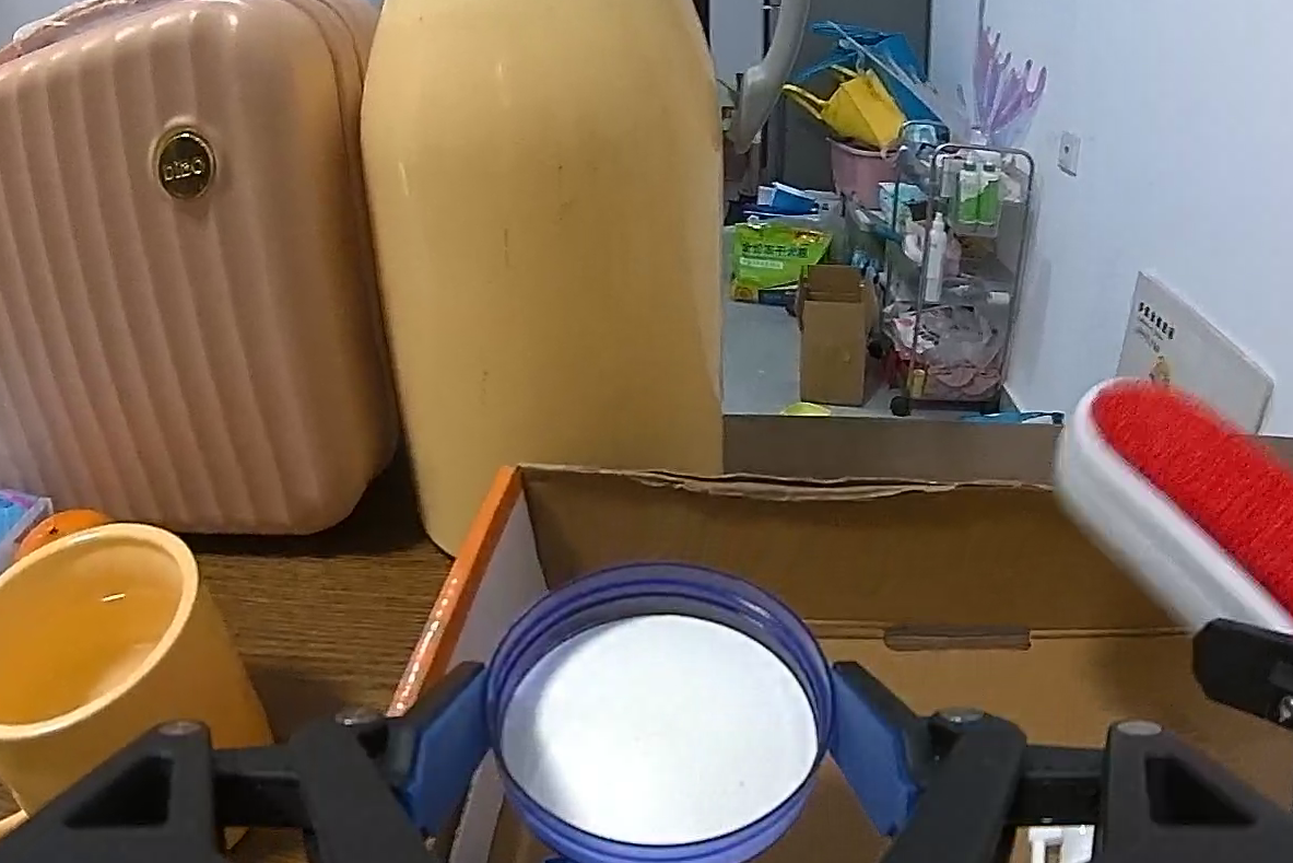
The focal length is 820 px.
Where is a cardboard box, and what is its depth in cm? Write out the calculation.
Location: (834, 304)
Edges: (800, 335), (869, 335)
Size in the image = 869 − 800 = 69 px
Actual size ≈ 17.3 cm
Depth = focal length × actual size / size in the image = 820 × 17.3 / 69 = 205.6 cm
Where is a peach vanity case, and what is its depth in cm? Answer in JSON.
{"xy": [106, 255], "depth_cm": 25.9}
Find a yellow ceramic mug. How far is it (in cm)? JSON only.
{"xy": [100, 640], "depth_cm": 23.4}
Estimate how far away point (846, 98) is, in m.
2.244
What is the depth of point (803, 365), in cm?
202.2
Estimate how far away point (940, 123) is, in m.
1.953
